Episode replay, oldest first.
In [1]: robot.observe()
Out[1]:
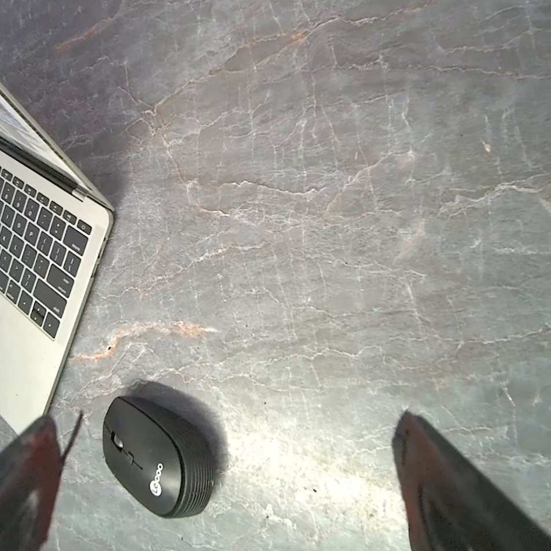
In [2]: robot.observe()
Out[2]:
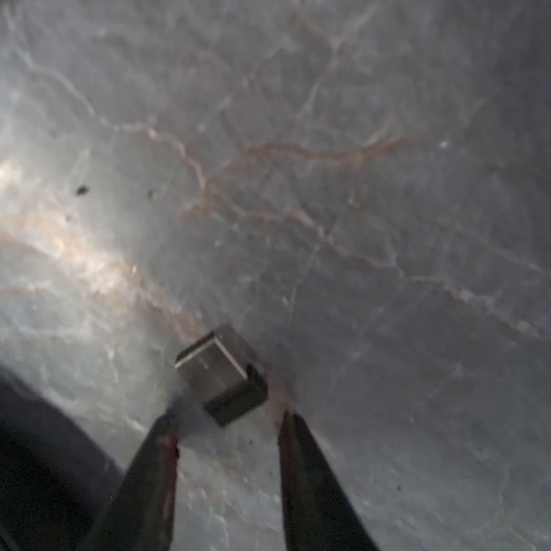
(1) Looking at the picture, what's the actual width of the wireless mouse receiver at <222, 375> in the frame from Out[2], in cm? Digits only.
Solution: 1.7
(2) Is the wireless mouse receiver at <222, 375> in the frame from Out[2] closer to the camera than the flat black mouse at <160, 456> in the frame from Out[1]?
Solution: yes
